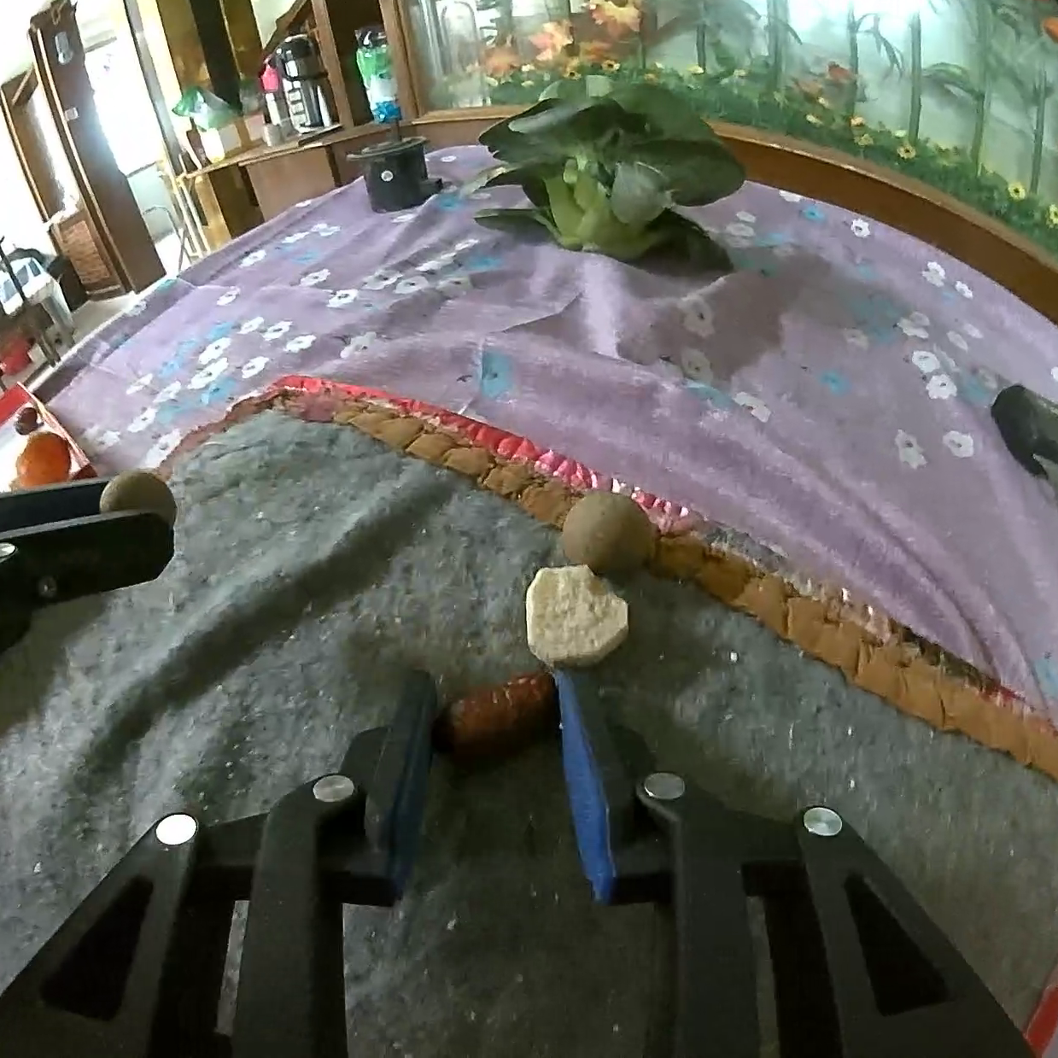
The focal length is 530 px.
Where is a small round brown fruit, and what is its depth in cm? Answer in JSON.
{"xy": [607, 531], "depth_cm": 12.6}
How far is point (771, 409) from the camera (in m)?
0.183
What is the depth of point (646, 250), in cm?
26.7
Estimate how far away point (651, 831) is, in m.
0.071
